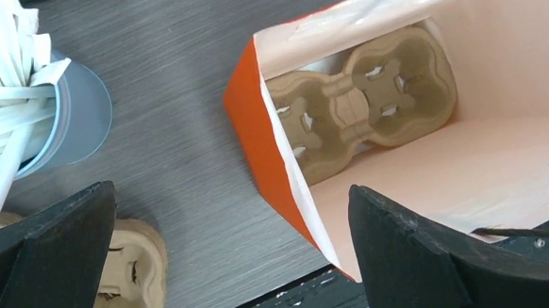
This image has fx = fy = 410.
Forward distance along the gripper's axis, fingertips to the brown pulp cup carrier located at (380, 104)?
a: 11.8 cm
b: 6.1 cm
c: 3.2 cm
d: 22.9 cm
d

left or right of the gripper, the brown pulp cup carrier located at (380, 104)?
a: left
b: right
b

